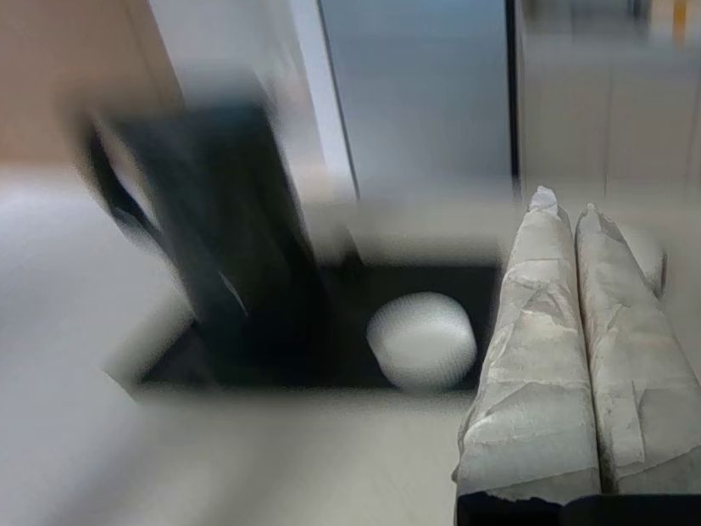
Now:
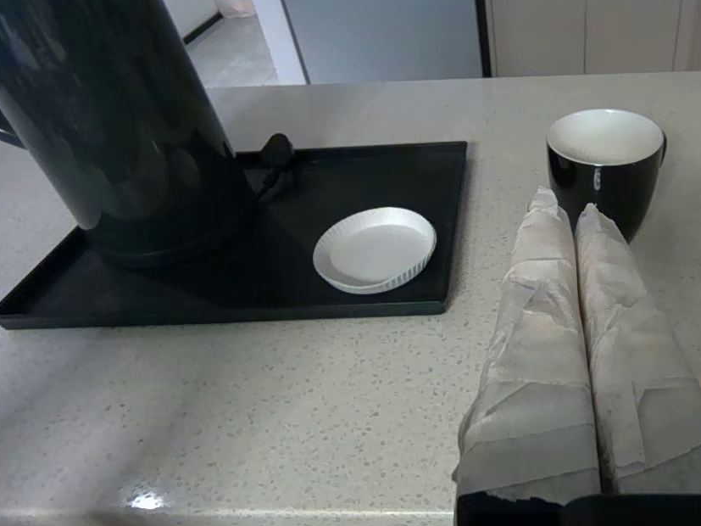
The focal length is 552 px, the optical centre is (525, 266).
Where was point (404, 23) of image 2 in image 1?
[443, 118]
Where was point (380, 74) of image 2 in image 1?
[417, 161]
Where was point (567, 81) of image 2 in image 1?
[587, 197]
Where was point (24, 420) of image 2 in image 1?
[143, 471]
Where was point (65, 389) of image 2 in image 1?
[174, 448]
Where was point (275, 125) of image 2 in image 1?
[338, 225]
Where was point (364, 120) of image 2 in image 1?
[413, 224]
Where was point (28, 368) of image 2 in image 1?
[144, 428]
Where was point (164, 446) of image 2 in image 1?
[252, 500]
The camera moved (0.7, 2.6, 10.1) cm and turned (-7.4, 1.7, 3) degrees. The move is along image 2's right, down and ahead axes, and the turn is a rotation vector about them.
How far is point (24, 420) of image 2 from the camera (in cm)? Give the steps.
In image 1: (143, 471)
Lens distortion: small
Corrected for the turn = (143, 471) rotated by (7.4, -1.7, -3) degrees = (144, 416)
Parallax in x = 144 − 24 = 120 px
Pixels from centre = 144 − 525 = -381 px
Depth = (focal length × move right − pixels from centre × move ahead) ÷ parallax = (552 × 0.7 − (-381) × 10.1) ÷ 120 = (386.4 − (-3848.1)) ÷ 120 = 4234.5 ÷ 120 = 35.3 cm
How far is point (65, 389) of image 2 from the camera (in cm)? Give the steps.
In image 1: (174, 448)
Lens distortion: small
Corrected for the turn = (174, 448) rotated by (7.4, -1.7, -3) degrees = (172, 392)
Parallax in x = 172 − 65 = 107 px
Pixels from centre = 172 − 525 = -353 px
Depth = (focal length × move right − pixels from centre × move ahead) ÷ parallax = (552 × 0.7 − (-353) × 10.1) ÷ 107 = (386.4 − (-3565.3)) ÷ 107 = 3951.7 ÷ 107 = 36.9 cm
